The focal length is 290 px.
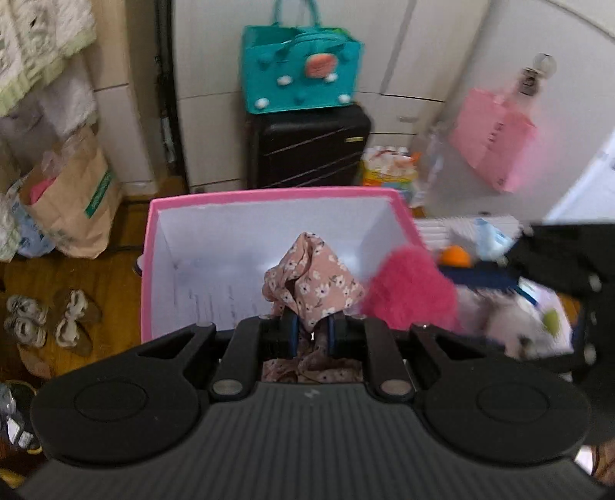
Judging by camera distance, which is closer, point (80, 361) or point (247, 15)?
point (247, 15)

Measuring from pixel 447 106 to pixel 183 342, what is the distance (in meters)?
1.291

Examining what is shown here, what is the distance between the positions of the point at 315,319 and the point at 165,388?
2.71 inches

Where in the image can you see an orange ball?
[455, 257]

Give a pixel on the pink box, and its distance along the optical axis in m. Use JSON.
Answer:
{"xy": [148, 270], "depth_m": 0.164}

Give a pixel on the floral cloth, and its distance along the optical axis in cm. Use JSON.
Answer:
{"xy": [313, 284], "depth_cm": 11.6}

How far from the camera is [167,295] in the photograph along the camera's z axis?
0.209 meters

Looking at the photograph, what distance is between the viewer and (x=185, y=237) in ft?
0.759

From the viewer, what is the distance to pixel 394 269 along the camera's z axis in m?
0.159

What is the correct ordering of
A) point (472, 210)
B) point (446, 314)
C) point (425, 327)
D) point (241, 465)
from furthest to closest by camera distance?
point (472, 210) > point (446, 314) > point (425, 327) > point (241, 465)

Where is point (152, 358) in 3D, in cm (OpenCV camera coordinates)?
(-4.4, 3.4, 6.6)

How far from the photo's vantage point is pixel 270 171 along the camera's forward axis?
0.782 meters

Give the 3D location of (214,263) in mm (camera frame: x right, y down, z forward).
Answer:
(-94, 25, 272)

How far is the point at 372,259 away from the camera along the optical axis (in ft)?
0.946

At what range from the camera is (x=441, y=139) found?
3.515 feet

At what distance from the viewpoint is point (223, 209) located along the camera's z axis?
215 mm

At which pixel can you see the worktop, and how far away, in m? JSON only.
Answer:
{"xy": [435, 226], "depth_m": 0.388}

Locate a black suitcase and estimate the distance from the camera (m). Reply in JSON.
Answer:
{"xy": [307, 144], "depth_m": 0.748}

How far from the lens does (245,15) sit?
0.576m

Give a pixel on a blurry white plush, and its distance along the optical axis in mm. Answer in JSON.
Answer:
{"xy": [514, 322], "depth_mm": 247}

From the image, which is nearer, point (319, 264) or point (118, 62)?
point (319, 264)

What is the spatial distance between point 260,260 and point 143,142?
3.046ft

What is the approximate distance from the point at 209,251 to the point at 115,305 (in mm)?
862
